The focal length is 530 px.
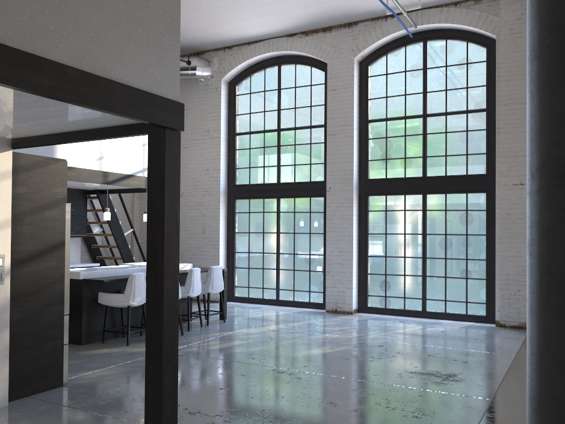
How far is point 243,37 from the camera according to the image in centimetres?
1084

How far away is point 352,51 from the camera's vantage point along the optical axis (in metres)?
9.97

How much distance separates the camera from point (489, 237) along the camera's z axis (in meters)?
8.91

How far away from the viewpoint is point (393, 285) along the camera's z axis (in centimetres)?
974

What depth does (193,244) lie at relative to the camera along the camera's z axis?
11654mm

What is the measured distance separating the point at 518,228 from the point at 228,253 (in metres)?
5.82

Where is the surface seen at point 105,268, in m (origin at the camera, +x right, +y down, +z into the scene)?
(-2.51, 0.81, 7.59)

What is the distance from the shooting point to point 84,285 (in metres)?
7.02

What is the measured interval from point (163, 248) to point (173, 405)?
42.6 inches

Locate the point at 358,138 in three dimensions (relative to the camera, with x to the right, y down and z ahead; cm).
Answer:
(143, -139, 1009)

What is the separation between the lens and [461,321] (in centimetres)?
907

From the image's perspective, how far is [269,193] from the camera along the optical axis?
11.0 meters

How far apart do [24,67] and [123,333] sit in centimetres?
494

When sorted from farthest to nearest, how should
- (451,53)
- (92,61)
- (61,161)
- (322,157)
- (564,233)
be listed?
(322,157) → (451,53) → (61,161) → (92,61) → (564,233)

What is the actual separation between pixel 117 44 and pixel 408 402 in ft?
12.2

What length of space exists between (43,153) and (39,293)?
9.47 feet

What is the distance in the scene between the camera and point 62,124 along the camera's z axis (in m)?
3.99

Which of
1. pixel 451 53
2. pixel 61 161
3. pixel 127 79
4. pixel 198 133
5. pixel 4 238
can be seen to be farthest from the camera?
pixel 198 133

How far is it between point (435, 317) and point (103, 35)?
7726 mm

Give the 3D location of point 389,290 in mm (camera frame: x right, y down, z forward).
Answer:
(1965, 1449, 9786)

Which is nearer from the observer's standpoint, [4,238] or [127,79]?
[127,79]

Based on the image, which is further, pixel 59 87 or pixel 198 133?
pixel 198 133

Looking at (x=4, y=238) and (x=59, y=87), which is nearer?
(x=59, y=87)
